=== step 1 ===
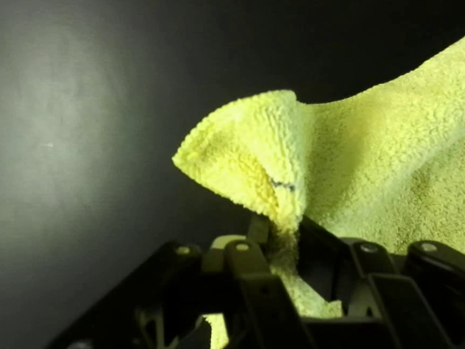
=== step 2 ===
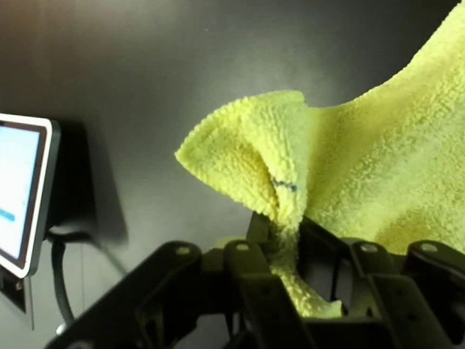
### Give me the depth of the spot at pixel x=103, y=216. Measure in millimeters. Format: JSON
{"answer_mm": 476}

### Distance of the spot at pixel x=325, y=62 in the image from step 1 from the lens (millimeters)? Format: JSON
{"answer_mm": 242}

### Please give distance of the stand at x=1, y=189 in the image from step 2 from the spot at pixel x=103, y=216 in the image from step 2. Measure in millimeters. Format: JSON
{"answer_mm": 169}

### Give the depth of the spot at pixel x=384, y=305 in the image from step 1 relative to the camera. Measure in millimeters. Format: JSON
{"answer_mm": 95}

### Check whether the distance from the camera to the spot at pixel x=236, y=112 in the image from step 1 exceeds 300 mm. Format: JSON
{"answer": false}

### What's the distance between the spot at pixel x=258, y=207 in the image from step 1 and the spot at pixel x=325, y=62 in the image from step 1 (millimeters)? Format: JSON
{"answer_mm": 122}

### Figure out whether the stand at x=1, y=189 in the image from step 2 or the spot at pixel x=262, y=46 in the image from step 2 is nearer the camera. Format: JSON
{"answer": "spot at pixel x=262, y=46 in the image from step 2"}

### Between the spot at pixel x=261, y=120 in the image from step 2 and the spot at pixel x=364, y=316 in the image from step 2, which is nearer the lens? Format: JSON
{"answer": "spot at pixel x=364, y=316 in the image from step 2"}

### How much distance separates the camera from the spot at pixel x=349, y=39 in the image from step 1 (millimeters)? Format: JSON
{"answer_mm": 237}

